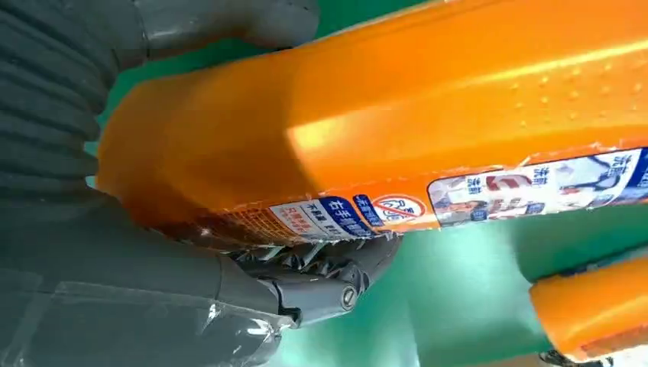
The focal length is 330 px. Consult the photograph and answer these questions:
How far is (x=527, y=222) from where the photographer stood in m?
0.177

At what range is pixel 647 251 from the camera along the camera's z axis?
7.32 inches

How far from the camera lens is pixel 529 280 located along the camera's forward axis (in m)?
0.217

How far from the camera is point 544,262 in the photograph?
0.663 feet

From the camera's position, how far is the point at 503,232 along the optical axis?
183 mm
